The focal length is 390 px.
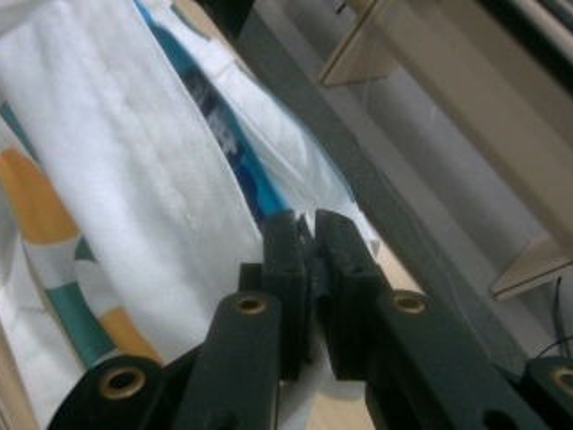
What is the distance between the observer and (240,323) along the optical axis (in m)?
0.065

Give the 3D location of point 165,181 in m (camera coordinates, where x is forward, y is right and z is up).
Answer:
(0.129, -0.041, 0.011)

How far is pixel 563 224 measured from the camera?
116.6 cm

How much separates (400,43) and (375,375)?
4.787 ft

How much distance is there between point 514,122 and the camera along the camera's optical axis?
115.4cm

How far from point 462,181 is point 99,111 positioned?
1.775 meters

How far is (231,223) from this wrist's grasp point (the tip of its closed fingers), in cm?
2.3

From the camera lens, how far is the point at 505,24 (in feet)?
3.372

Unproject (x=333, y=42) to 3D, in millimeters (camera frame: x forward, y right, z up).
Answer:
(1824, 219, 807)

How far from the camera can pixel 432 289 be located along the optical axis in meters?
1.298

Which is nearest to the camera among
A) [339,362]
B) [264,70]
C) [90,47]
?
[339,362]

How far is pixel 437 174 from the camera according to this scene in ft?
5.408

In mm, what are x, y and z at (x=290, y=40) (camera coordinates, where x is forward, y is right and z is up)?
(1684, 18, 756)

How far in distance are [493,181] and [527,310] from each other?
625 mm

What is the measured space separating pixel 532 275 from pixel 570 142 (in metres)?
0.454

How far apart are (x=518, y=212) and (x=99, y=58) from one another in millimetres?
1976

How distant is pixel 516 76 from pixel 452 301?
70.6 centimetres

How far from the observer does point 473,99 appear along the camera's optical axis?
122.7 cm

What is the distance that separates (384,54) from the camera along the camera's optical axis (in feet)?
5.286

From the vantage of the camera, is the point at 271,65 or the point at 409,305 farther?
the point at 271,65

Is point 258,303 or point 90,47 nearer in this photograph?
point 258,303

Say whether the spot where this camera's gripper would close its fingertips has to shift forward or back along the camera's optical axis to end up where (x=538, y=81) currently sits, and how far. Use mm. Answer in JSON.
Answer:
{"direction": "forward", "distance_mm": 942}

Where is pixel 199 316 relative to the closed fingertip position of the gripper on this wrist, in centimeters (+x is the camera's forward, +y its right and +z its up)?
(1.3, -3.2, -2.6)

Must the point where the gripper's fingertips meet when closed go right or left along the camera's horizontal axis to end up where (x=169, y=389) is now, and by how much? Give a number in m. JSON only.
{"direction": "left", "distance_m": 0.021}

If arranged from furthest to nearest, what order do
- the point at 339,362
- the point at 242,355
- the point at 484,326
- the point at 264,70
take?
1. the point at 264,70
2. the point at 484,326
3. the point at 339,362
4. the point at 242,355

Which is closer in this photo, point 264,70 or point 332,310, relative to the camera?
point 332,310

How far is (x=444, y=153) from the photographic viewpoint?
1.758m
